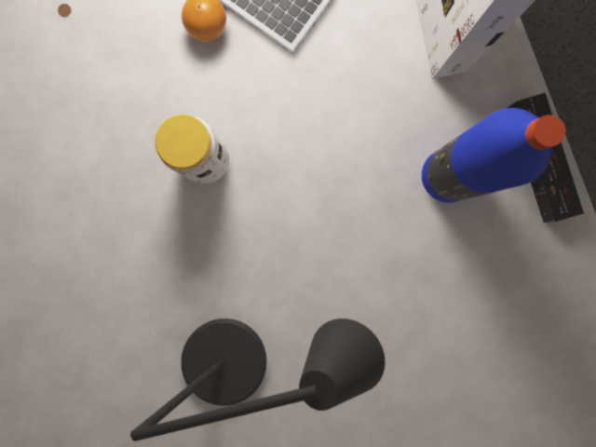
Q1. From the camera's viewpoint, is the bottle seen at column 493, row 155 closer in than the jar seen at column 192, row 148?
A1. Yes.

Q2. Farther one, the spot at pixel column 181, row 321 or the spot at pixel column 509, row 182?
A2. spot at pixel column 181, row 321

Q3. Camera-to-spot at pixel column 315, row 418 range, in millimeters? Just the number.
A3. 740

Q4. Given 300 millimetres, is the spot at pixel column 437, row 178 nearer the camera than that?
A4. No.

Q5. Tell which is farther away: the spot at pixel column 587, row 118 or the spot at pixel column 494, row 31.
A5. spot at pixel column 587, row 118

